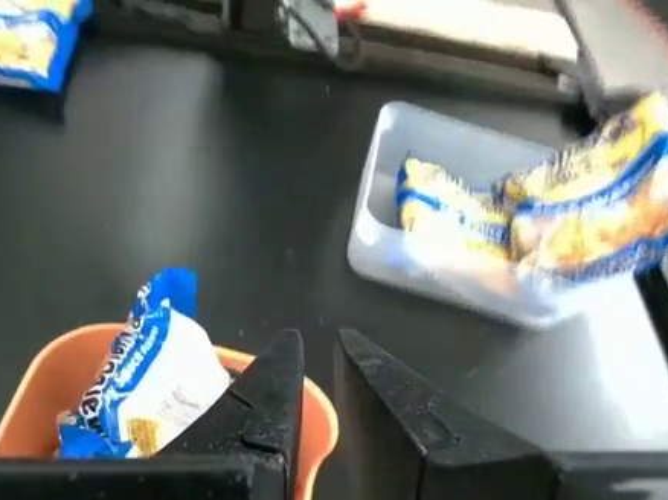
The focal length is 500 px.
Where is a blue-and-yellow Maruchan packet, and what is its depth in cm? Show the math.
Position in the image: (452, 214)
Edge pixels: (397, 185), (508, 245)
Span in the image = √((508 - 397)² + (245 - 185)²) = 126 px
Physical span ≈ 9.5 cm
Distance = focal length · physical span / span in the image = 500 · 9.5 / 126 = 37.7 cm
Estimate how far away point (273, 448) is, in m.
0.061
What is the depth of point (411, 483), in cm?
6.3
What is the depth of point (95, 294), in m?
0.328
